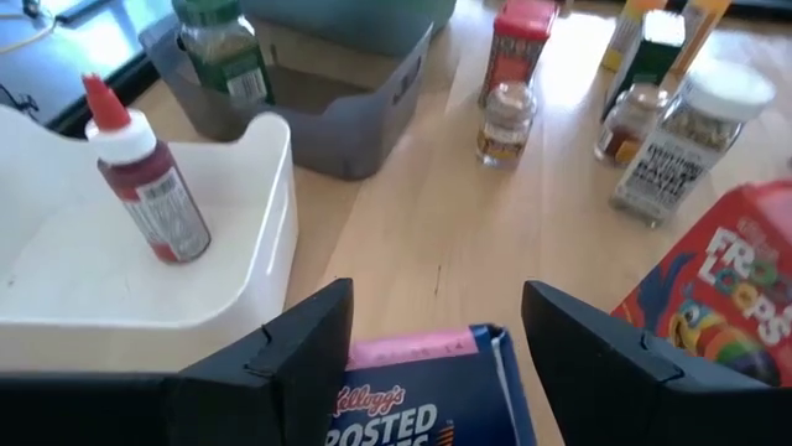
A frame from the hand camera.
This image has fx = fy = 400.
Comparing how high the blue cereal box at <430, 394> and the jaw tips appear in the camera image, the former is lower.
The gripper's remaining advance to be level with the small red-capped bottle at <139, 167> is 106 millimeters.
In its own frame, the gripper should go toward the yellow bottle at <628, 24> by 221 millimeters to the right and 111 millimeters up.
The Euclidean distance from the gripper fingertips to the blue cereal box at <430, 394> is 25 millimeters.
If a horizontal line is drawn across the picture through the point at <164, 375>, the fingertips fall above it.
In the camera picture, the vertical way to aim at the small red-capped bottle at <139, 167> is up.
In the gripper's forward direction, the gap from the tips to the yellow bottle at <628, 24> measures 354 millimeters.
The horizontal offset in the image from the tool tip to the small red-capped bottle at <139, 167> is 145 millimeters to the left.
